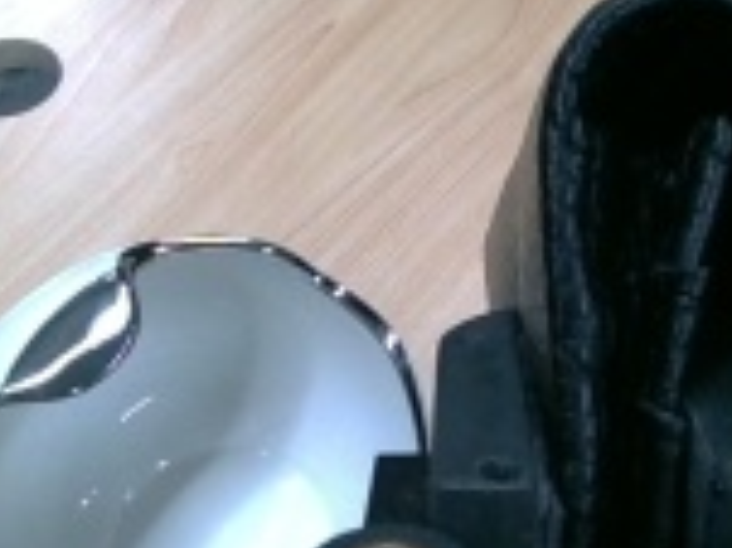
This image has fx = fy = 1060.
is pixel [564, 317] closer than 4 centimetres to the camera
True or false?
False
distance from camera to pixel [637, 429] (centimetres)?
8.7
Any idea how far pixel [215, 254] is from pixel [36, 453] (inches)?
2.9
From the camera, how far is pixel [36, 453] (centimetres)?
29.7
